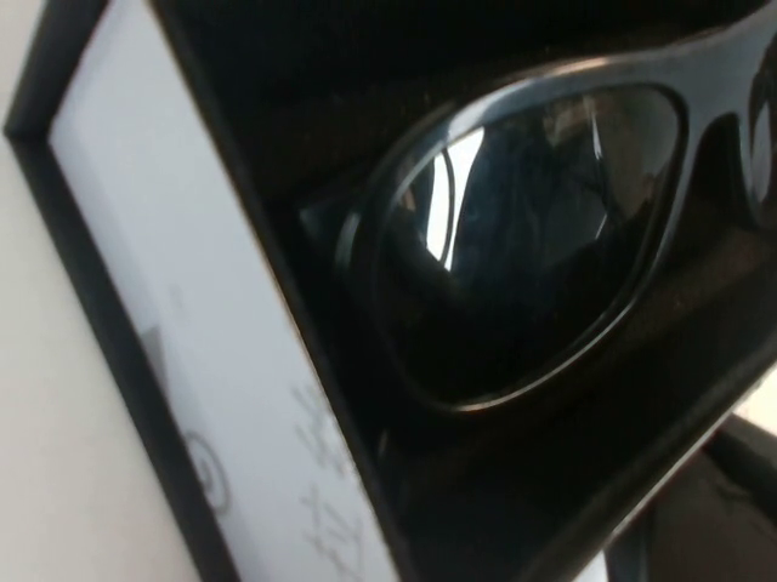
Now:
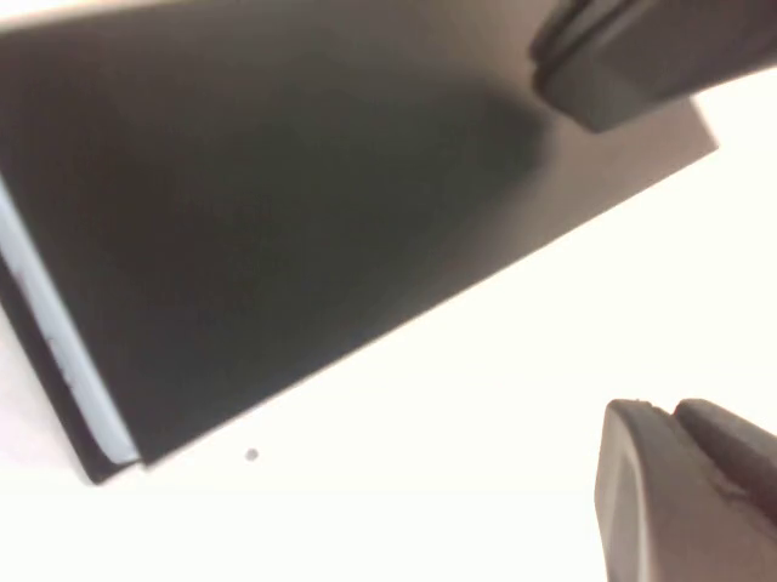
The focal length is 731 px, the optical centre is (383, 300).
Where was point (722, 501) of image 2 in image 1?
on the gripper
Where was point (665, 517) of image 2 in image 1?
on the gripper
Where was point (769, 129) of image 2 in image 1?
out of view
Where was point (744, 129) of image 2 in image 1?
out of view
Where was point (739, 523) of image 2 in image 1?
on the gripper
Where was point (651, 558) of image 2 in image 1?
on the gripper
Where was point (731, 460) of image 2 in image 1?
on the gripper
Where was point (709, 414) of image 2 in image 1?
on the gripper
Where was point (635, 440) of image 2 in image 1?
on the gripper
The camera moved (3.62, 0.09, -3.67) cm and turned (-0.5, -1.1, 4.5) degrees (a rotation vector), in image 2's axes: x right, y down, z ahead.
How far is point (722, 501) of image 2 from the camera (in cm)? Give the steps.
Same point in image 1: it moves with the camera, so can't triangulate
Estimated depth ≈ 8.0 cm
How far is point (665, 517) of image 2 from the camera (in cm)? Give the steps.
Same point in image 1: it moves with the camera, so can't triangulate
Estimated depth ≈ 7.5 cm
